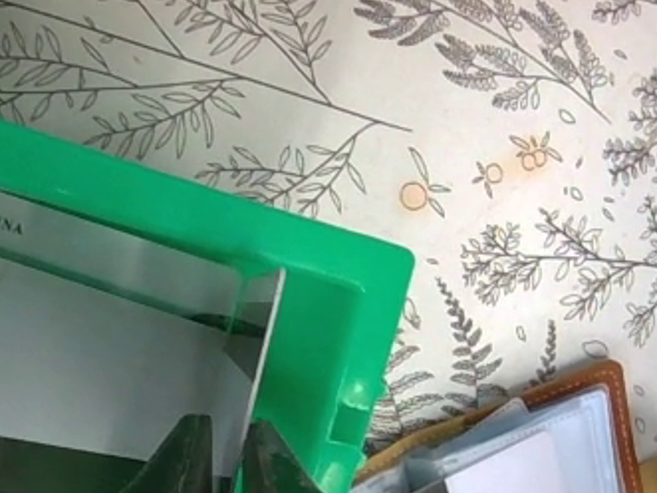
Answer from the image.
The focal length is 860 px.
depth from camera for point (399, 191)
10.0 inches.
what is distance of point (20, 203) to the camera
6.3 inches.
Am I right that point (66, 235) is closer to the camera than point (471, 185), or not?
Yes.
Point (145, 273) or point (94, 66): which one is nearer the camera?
Point (145, 273).
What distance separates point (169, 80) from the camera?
8.8 inches.
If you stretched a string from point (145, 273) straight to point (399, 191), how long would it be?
3.9 inches.
